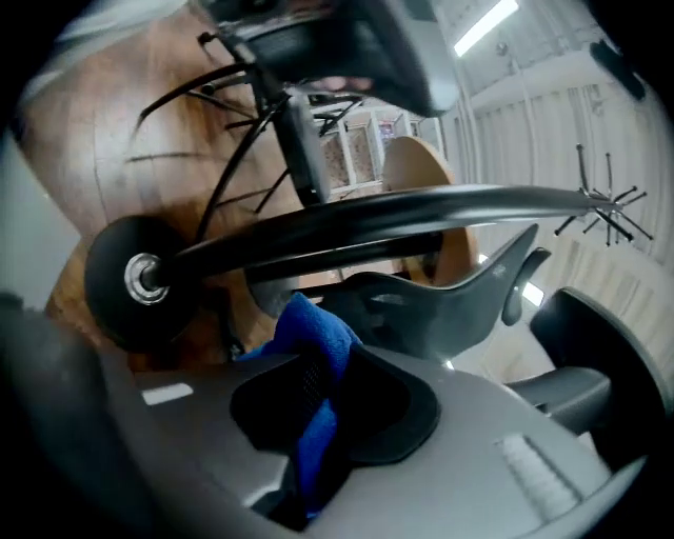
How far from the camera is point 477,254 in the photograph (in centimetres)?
30.8

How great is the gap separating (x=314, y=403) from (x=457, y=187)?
0.239m

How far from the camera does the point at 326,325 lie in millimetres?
95

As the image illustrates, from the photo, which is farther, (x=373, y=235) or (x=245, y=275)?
(x=245, y=275)

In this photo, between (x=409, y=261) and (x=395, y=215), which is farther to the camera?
(x=409, y=261)

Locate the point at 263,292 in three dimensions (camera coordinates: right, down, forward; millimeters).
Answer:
(-309, 102, 620)

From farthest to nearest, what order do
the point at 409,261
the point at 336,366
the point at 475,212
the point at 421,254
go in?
1. the point at 409,261
2. the point at 421,254
3. the point at 475,212
4. the point at 336,366

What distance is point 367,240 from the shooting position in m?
0.172

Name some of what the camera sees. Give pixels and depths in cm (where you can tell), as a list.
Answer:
- blue cloth (303, 325): 9.3 cm
- base leg (400, 217)

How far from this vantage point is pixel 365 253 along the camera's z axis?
1.817 feet

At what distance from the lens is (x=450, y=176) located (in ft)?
1.111

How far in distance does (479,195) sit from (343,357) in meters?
0.210

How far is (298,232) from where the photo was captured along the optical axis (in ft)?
0.559

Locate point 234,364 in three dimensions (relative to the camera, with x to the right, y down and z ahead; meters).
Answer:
(-0.050, 0.047, 0.062)

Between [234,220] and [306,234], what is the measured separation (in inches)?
23.84

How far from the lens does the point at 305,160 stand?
285 mm

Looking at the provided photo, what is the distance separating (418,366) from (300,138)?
38.0cm

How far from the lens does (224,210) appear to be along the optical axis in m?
0.543
